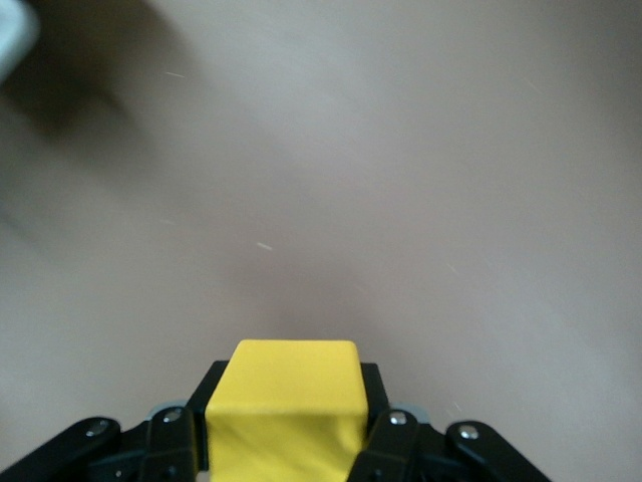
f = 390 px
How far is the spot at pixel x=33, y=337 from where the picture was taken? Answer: Roughly 16.4 in.
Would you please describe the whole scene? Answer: A black gripper with visible metal screws reaches in from the bottom edge, with a yellow block-like object between its two sides. Behind it is a mostly bare, greyish surface with a few small pale marks. In the top left corner there is a blurry pale object beside a dark brownish shadow.
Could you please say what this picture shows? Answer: It shows a yellow block-like object between the black jaws of a gripper, above a plain greyish surface.
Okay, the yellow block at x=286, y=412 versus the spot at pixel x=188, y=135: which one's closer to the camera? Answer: The yellow block at x=286, y=412.
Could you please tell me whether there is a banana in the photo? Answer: No, there isn't.
